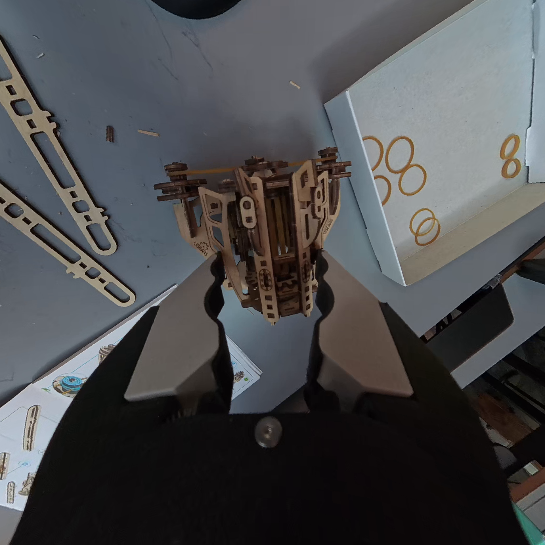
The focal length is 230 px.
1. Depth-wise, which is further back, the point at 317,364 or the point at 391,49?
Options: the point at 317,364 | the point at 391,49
the point at 391,49
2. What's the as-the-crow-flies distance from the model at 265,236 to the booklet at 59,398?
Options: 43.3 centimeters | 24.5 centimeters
24.5 centimeters
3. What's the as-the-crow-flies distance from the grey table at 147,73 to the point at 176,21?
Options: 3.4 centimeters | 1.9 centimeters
3.4 centimeters
